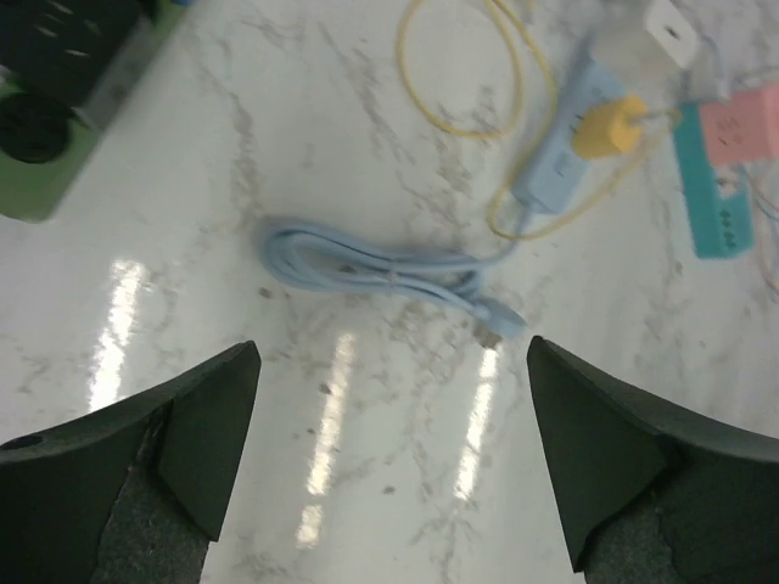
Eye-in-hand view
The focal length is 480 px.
Prompt: Which way should the blue square socket block at (x=548, y=183) slide to reach the farther side edge of the photo, right or left?
Response: Left

Prompt: If the arm must stay on the far side of the green socket strip from the blue square socket block at (x=548, y=183), which side of the green socket strip should it be on, right or left?
Response: Left

Prompt: Gust hitting the green socket strip on its centre-facing side: would it move left or right in the photo?
Response: Left

